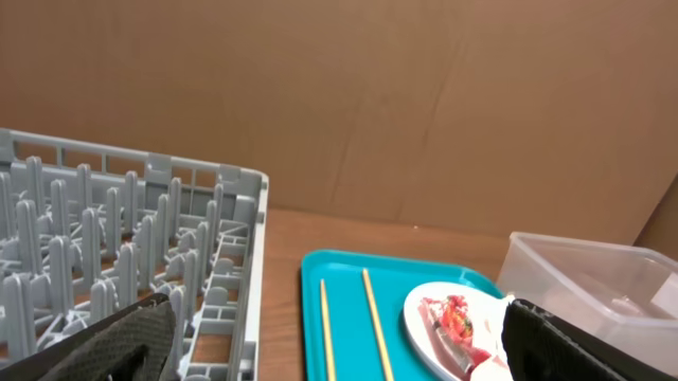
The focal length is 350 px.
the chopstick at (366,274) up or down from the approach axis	Down
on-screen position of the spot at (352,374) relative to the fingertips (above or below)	Below
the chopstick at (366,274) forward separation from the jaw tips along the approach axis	12.4 inches
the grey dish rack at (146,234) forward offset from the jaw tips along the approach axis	8.7 inches
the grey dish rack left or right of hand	Left
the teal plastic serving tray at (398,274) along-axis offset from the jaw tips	13.3 inches
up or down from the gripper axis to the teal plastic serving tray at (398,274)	Down
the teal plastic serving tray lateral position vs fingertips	3.4 inches to the right
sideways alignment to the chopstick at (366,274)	1.4 inches to the right
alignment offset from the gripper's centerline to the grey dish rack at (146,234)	7.7 inches to the left and 4.7 inches down
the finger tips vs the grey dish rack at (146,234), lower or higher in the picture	Lower
